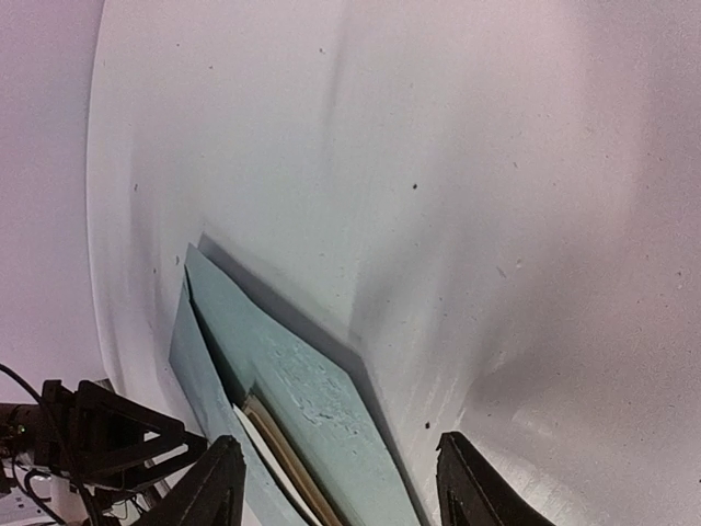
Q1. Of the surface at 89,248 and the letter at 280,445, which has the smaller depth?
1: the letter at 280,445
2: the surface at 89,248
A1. 1: the letter at 280,445

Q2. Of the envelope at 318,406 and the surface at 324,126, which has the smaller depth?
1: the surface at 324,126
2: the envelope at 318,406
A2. 1: the surface at 324,126

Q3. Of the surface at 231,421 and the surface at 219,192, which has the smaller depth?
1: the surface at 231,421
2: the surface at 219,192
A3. 2: the surface at 219,192

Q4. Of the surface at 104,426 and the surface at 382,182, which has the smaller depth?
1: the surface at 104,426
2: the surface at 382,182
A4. 2: the surface at 382,182

